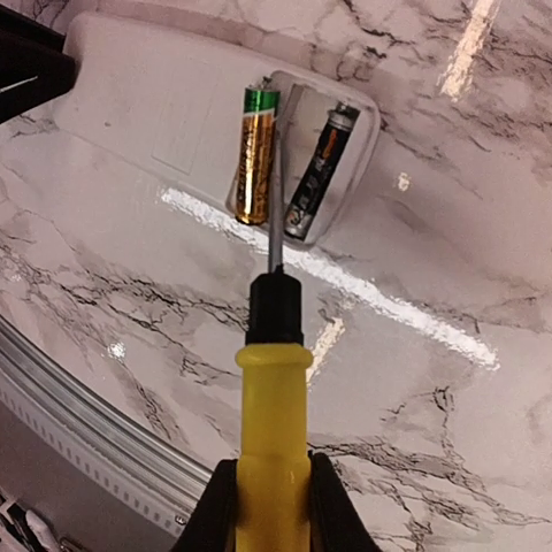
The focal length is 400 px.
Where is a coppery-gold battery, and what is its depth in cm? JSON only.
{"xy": [262, 98], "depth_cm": 10.7}
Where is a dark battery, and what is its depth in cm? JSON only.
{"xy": [306, 201], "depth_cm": 12.4}
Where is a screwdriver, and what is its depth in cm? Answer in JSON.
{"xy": [273, 474], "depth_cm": 7.6}
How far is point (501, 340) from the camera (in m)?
0.127
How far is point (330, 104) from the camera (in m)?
0.111
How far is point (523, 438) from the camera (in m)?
0.136
